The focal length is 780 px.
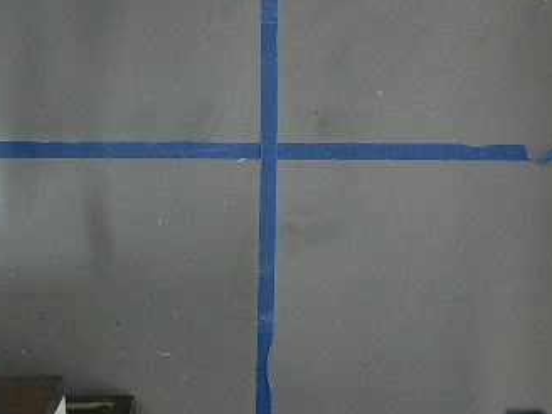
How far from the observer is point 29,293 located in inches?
18.90

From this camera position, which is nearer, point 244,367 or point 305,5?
point 305,5

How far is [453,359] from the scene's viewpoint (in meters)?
0.503

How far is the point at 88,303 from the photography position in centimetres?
48.3

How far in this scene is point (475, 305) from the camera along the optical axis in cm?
49.7

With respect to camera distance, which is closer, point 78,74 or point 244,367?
point 78,74

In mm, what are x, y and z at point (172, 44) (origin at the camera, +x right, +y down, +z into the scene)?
(-61, -97, 458)

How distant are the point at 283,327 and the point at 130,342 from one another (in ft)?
0.314

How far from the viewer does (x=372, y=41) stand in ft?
1.524

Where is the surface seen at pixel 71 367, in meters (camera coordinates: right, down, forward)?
(-0.128, 0.101, 0.489)

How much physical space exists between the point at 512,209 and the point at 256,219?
154 mm

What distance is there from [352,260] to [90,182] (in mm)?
167

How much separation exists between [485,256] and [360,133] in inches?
4.21

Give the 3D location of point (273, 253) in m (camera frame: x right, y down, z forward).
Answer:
(-0.002, 0.028, 0.484)

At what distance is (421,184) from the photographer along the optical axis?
1.581 ft

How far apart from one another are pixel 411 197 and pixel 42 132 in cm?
22.7

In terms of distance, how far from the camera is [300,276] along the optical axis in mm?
488

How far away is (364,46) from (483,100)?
7.8 centimetres

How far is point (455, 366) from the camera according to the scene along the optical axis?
0.504 meters

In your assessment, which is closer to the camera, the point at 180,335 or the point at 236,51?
the point at 236,51

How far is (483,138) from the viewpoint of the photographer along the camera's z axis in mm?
479
